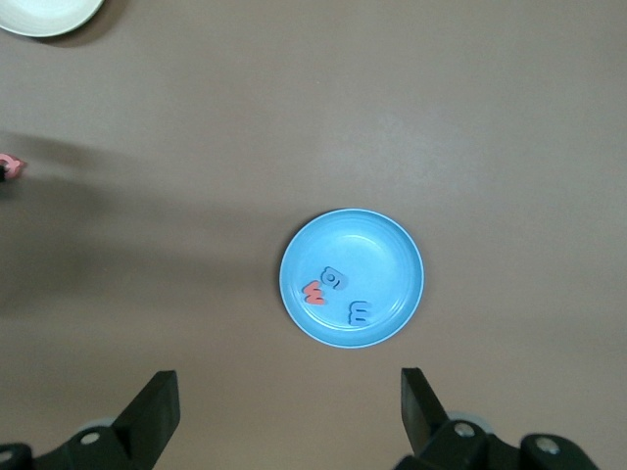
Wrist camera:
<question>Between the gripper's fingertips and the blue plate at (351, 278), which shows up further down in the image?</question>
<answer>The gripper's fingertips.</answer>
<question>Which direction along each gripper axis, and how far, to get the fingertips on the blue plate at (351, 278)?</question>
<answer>0.065 meters right; 0.043 meters down; 0.372 meters forward.</answer>
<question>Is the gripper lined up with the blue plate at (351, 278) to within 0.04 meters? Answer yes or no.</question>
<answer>No.</answer>
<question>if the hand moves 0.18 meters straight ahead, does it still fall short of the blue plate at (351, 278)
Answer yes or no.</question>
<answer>Yes.</answer>
